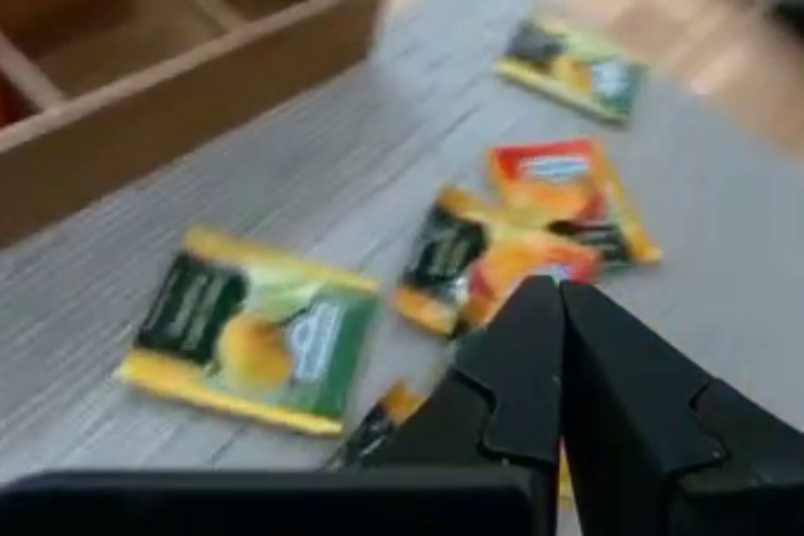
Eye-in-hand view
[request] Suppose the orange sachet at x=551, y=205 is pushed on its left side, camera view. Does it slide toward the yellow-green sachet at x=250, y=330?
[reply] no
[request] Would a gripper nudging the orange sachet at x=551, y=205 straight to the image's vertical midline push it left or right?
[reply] left
